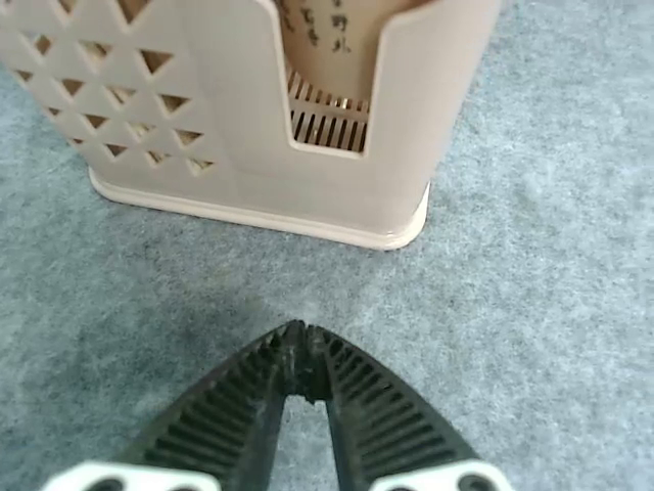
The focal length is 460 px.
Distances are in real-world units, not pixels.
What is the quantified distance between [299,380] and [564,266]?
12.6 centimetres

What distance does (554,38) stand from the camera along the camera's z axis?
0.248 meters

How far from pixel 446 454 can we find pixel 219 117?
4.18 inches

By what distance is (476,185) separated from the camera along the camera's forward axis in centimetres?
20.3

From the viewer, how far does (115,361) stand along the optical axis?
16.4 centimetres

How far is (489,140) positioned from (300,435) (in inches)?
5.97

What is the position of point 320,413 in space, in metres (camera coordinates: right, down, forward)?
(-0.007, 0.058, 0.159)

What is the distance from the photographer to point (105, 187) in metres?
0.190

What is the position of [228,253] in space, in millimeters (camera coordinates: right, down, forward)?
(-44, 3, 184)

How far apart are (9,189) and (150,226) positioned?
0.063 metres

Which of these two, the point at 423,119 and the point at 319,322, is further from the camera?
the point at 319,322

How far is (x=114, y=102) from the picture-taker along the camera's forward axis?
0.138m

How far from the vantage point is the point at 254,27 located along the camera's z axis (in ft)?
0.339

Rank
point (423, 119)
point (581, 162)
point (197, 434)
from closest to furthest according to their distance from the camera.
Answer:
1. point (197, 434)
2. point (423, 119)
3. point (581, 162)

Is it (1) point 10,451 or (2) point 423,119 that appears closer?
(2) point 423,119

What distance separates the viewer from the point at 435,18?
0.094 meters

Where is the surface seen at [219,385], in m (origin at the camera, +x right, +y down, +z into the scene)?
(-0.026, 0.030, 0.100)

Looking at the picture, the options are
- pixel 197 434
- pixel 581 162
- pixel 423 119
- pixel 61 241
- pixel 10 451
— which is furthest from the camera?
pixel 581 162

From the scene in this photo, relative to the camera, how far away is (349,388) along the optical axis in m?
0.101

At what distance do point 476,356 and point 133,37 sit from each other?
147mm

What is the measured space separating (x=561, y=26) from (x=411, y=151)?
0.596 ft

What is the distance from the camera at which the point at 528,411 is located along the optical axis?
161mm

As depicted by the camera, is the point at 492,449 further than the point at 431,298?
No
